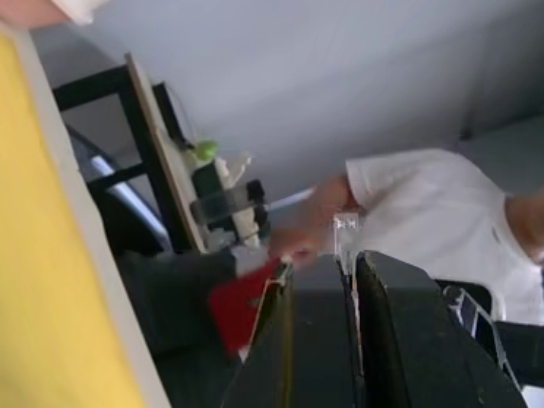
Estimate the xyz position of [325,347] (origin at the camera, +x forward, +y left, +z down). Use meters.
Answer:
(0.067, -0.006, 0.017)

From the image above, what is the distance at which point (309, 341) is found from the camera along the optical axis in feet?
0.222

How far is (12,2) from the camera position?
0.586m

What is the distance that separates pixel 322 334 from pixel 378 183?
40.28 inches

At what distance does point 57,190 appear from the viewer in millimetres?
578

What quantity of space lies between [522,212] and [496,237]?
0.211 ft

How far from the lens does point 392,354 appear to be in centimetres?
6.7

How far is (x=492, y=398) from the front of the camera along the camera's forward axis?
6.2 centimetres

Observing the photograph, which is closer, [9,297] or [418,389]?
[418,389]

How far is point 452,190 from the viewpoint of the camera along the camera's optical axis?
3.403 feet

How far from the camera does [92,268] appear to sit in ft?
1.944

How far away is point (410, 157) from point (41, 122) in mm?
691

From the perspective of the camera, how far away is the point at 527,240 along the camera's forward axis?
997mm

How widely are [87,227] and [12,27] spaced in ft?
0.763

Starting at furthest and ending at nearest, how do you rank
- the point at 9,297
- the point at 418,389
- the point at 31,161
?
the point at 31,161
the point at 9,297
the point at 418,389

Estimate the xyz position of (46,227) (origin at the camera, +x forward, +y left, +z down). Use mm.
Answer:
(512, 198, 20)

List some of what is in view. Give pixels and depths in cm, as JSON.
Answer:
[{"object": "person", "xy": [454, 217], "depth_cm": 100.7}]

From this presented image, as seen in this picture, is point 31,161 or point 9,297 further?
point 31,161
